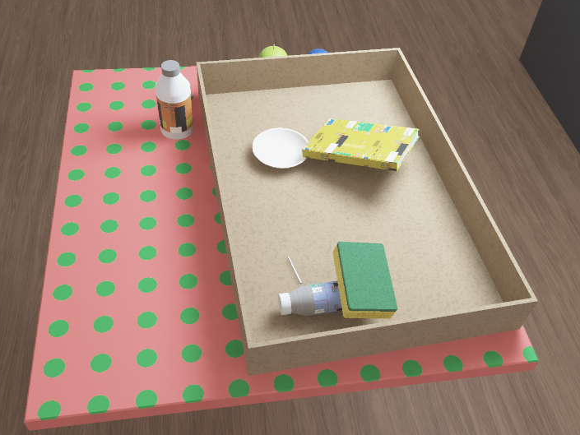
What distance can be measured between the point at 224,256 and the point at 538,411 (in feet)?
4.012

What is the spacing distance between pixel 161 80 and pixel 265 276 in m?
0.382

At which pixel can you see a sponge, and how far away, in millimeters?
(364,280), 853 millimeters

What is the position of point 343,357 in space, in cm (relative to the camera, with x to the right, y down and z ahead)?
(7.3, 19.1, 84.9)

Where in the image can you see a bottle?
(311,299)

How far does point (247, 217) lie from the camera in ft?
3.304

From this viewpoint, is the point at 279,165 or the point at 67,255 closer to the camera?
the point at 67,255

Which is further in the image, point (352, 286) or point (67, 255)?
point (67, 255)

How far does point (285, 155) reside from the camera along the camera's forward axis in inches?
43.34

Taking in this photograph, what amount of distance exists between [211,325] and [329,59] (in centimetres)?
59.0

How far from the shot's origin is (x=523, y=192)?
2303 millimetres

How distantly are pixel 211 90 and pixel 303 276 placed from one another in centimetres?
45.9

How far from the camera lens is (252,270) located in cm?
94.0

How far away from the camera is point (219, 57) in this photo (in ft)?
9.003

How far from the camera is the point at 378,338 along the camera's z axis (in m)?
0.827

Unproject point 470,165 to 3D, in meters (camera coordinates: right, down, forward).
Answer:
(0.700, -0.200, 2.380)

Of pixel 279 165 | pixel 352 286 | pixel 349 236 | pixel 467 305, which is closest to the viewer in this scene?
pixel 352 286

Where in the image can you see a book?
(361, 144)

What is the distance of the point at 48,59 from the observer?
104.81 inches

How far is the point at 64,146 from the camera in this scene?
1094mm
